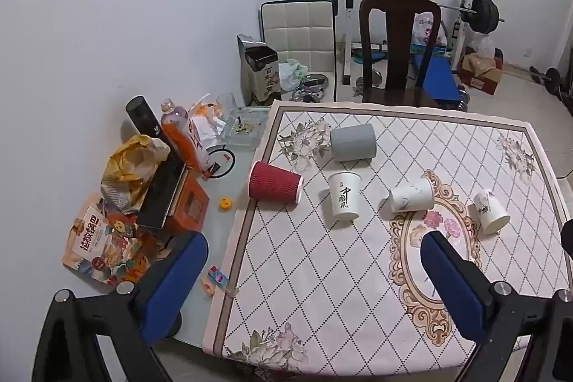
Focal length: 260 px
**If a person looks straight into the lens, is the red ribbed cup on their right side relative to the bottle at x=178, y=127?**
no

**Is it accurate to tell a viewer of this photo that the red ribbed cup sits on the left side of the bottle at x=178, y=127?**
no

